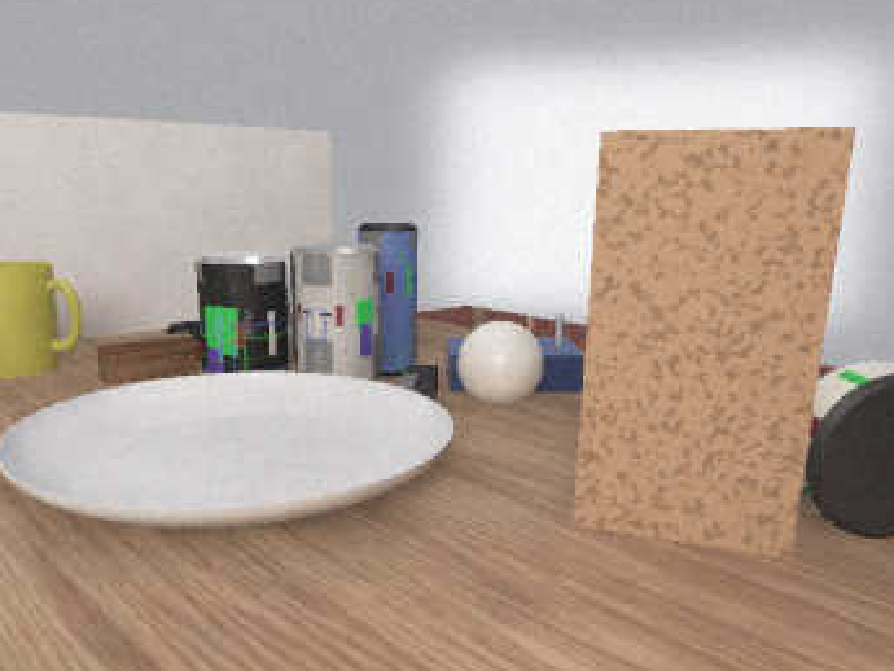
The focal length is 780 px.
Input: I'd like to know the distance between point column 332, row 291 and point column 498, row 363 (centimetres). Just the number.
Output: 14
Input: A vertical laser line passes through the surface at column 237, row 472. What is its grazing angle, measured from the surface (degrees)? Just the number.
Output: 90
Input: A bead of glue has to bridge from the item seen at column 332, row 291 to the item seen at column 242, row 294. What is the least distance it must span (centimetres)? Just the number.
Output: 3
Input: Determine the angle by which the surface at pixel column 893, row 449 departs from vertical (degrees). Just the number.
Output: 0
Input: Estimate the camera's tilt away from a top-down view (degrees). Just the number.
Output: 79
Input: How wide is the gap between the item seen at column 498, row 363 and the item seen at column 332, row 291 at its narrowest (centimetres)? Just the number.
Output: 6
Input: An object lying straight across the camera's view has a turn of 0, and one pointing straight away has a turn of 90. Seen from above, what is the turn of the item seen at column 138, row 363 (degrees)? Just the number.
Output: 36
